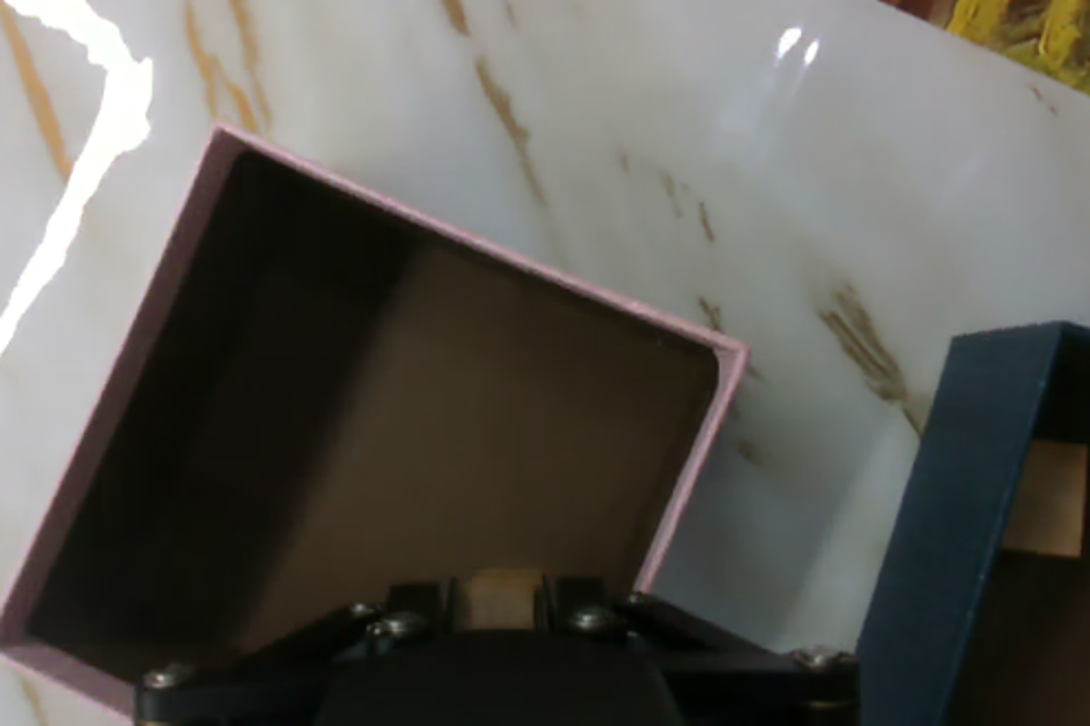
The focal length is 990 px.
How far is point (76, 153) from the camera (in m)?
0.33
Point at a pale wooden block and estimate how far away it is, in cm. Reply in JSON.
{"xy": [1044, 519], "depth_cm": 26.9}
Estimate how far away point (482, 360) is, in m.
0.31
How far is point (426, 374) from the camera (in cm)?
31.4
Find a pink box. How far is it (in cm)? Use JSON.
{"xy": [398, 413], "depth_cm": 31.4}
